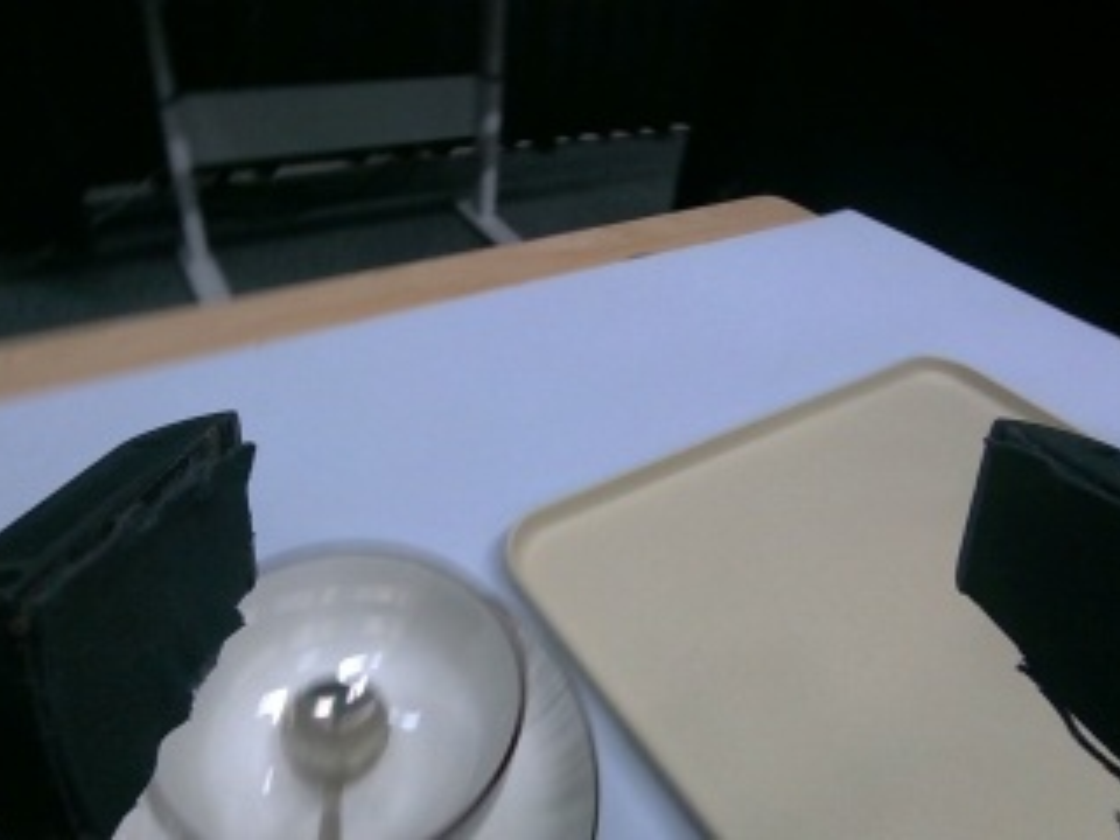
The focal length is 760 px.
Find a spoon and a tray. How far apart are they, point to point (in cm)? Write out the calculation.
Spoon: at (337, 729), depth ≈ 25.5 cm
Tray: at (733, 579), depth ≈ 37.0 cm
Offset in the image plane ≈ 16.5 cm
Depth offset = 37.0 − 25.5 = 11.5 cm
Distance = √(offset in the image plane² + depth offset²) = √(16.5² + 11.5²) = 20.1 cm
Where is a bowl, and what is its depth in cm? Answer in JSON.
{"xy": [369, 621], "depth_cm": 27.4}
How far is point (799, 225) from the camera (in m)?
0.738
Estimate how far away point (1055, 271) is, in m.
0.969
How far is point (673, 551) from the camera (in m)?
0.382
